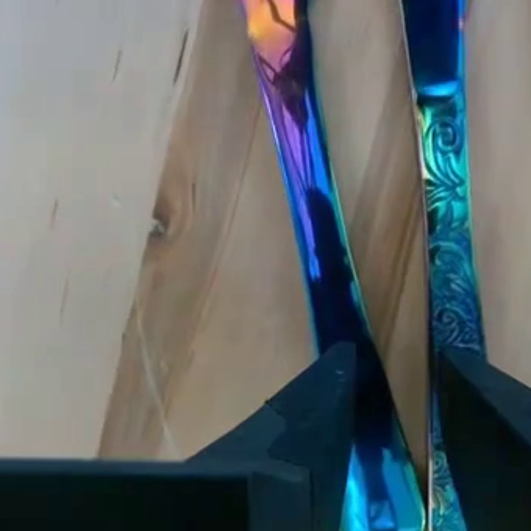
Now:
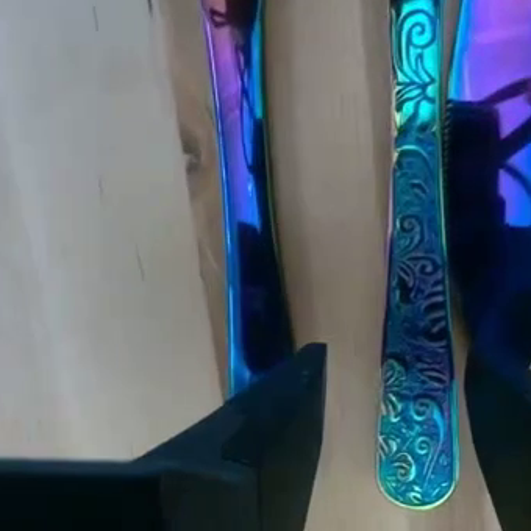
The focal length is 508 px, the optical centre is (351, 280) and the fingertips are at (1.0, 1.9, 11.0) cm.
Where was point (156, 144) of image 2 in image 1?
[130, 202]
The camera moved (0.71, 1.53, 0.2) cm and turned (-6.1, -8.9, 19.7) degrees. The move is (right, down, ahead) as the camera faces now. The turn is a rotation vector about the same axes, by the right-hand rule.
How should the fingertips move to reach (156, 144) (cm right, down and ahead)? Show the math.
In image 1: (130, 202)
Lens distortion: small
Without the rotation = (130, 202) rotated by (6.1, 8.9, -19.7) degrees = (193, 216)
Disparity in y = 216 - 144 = 72 px
Pixels from centre = 216 - 280 = -64 px
Depth = (focal length * move down - pixels from centre * move ahead) / disparity = (508 * 1.53 - (-64) * 0.2) / 72 = (777.24 - (-12.8)) / 72 = 790.04 / 72 = 11.0 cm
Right of the camera = (x - centre x) * depth / focal length = (156 - 351) * 11.0 / 508 = -4.2 cm
Down from the camera = (y - centre y) * depth / focal length = (144 - 280) * 11.0 / 508 = -2.9 cm
Offset = (right, down, depth) - fingertips = (-4.2, -2.9, 11.0) - (1.0, 1.9, 11.0) = (-5.2, -4.8, 0.0) cm
Would the fingertips close on that exact spot? no
